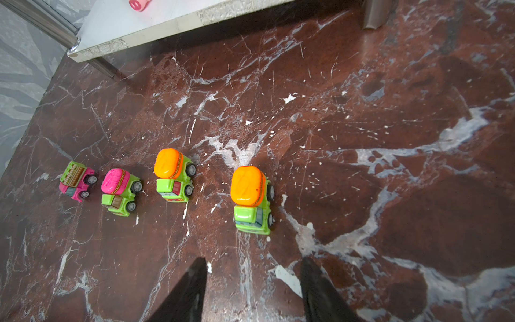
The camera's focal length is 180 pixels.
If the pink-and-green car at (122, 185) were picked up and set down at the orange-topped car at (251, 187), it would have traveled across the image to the right.
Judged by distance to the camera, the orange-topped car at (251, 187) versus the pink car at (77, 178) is closer.
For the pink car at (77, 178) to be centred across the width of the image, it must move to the right.
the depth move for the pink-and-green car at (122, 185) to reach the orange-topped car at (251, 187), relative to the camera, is closer
